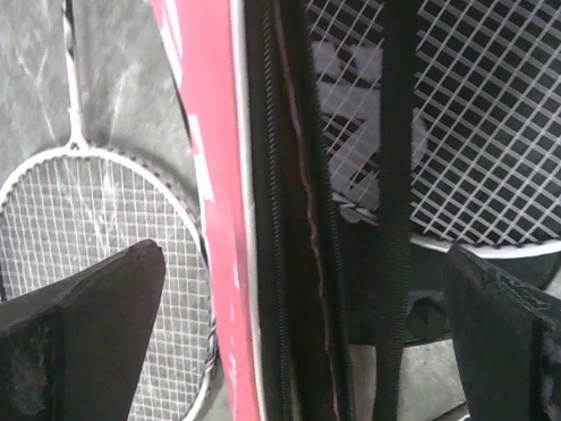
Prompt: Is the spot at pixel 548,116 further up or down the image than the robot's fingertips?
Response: up

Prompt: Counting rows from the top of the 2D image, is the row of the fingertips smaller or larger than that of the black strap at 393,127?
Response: larger

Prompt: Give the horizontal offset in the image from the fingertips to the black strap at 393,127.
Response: right: 4.7 cm

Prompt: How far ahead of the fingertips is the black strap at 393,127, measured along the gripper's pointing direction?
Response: 13.0 cm

